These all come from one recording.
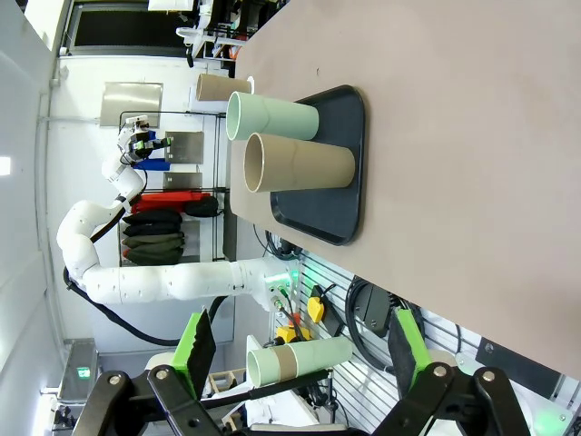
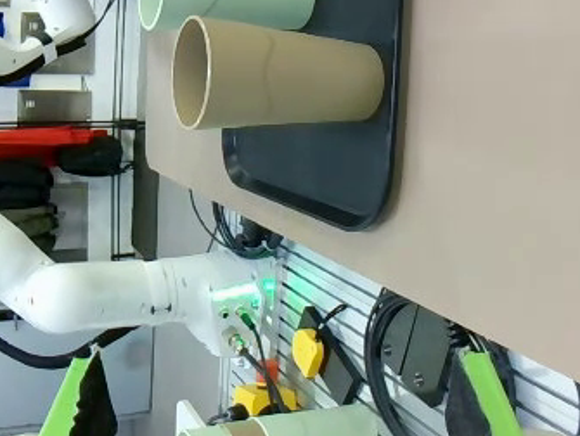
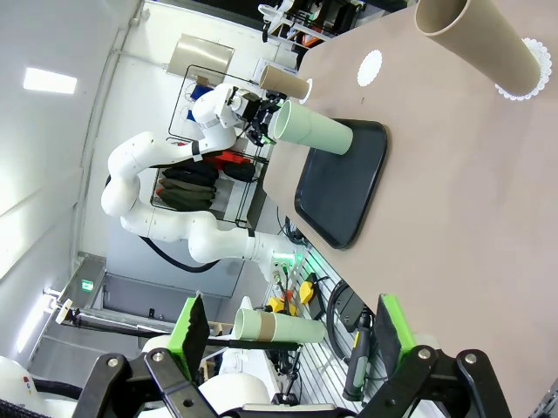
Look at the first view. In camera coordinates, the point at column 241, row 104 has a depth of 0.51 m.
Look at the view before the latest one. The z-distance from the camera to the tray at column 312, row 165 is 0.61 m.
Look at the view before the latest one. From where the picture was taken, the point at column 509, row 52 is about 0.39 m away.
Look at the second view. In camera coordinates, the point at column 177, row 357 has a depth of 3.71 m.
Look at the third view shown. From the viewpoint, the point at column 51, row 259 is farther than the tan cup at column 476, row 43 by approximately 2.99 m.
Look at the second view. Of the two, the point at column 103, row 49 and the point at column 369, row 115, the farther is the point at column 103, row 49.
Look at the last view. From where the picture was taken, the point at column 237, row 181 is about 4.60 m away.
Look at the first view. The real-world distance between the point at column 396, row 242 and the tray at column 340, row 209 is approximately 0.14 m.
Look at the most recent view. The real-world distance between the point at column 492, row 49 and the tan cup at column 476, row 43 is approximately 0.02 m.
